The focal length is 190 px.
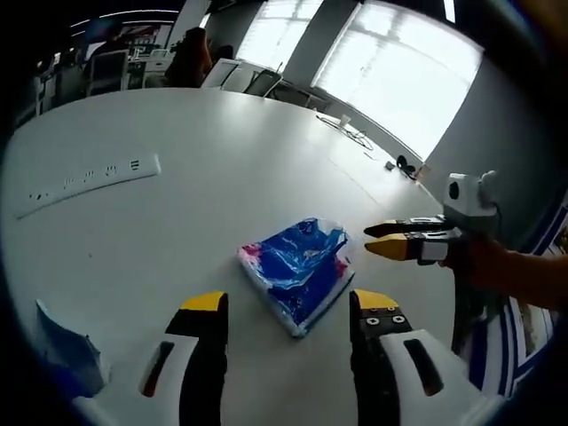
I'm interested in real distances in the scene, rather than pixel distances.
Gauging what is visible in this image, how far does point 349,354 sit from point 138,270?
236 millimetres

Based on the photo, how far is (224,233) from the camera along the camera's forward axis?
0.209m

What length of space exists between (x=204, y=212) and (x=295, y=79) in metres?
2.797

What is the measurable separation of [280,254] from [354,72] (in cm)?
249.4

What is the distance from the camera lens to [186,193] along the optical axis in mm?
224

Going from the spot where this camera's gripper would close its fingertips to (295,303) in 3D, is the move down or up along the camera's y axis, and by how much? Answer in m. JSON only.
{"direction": "down", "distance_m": 0.040}

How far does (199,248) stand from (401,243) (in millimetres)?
215

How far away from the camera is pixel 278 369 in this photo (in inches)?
4.85

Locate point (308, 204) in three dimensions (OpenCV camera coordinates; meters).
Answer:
(0.034, -0.012, 0.323)

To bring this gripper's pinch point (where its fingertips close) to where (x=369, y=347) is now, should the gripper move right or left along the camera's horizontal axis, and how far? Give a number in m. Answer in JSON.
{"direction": "right", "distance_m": 0.036}

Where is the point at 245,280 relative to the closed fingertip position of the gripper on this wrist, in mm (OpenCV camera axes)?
(-42, 21, 55)

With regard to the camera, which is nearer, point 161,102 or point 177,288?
point 177,288

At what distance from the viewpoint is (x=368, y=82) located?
169.1 cm

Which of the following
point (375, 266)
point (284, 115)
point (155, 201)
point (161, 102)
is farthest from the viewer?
point (284, 115)

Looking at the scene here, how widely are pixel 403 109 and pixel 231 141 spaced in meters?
2.048

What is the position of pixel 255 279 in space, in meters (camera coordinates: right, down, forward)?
(-0.031, 0.062, 0.163)

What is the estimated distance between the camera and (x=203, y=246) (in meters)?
0.185

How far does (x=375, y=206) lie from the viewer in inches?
17.74

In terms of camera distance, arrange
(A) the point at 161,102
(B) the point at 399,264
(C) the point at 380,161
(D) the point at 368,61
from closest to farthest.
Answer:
(B) the point at 399,264 → (A) the point at 161,102 → (C) the point at 380,161 → (D) the point at 368,61

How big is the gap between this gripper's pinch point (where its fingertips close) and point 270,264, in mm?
72

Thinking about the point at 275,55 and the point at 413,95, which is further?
the point at 275,55

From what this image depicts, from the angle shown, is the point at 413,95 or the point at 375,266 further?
the point at 413,95

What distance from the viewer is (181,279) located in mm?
149

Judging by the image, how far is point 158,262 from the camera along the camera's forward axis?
0.482 feet

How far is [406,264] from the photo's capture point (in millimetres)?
322

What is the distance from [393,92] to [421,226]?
2.150m

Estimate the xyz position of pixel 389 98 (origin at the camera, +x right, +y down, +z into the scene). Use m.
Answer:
(1.135, -1.270, 1.608)
